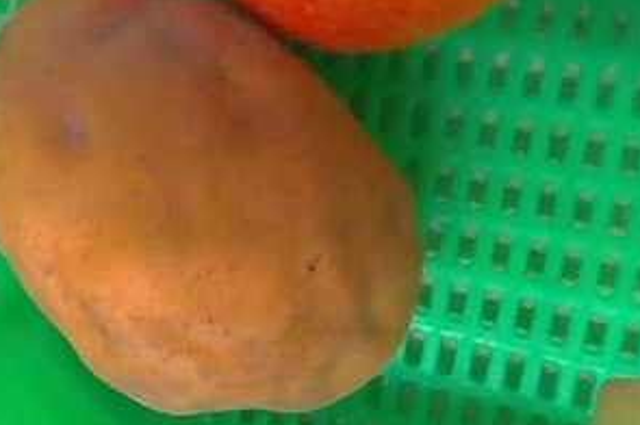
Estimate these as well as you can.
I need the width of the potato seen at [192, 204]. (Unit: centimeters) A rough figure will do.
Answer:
6 centimeters
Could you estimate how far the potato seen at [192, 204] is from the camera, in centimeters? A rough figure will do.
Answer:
13 centimeters
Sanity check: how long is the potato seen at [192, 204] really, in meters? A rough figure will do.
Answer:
0.08 meters
